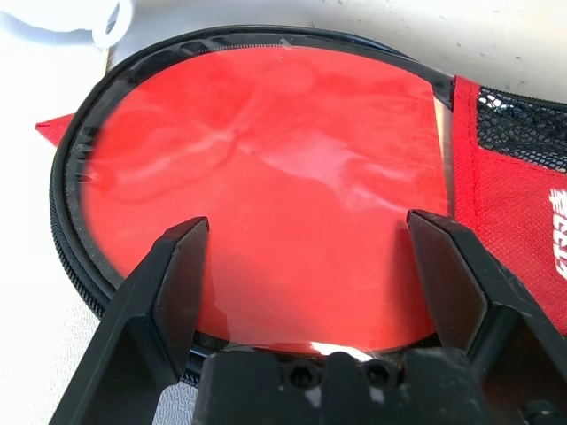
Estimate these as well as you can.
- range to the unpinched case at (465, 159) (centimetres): 14.3
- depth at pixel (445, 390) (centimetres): 5.5
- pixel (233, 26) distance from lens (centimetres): 18.4
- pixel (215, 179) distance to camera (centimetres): 13.8
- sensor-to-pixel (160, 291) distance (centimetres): 7.9
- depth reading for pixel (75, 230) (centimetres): 12.1
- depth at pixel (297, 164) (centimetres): 14.3
